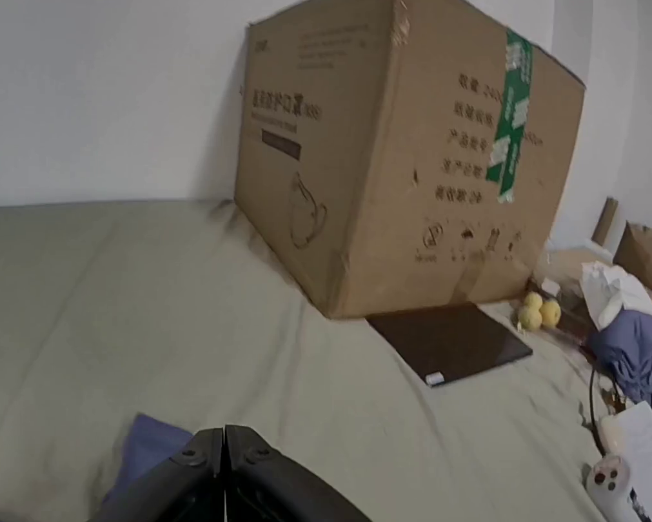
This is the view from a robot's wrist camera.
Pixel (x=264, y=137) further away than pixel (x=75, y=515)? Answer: yes
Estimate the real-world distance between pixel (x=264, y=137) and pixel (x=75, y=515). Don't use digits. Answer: thirty inches
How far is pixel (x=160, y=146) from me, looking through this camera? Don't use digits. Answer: thirty-four inches
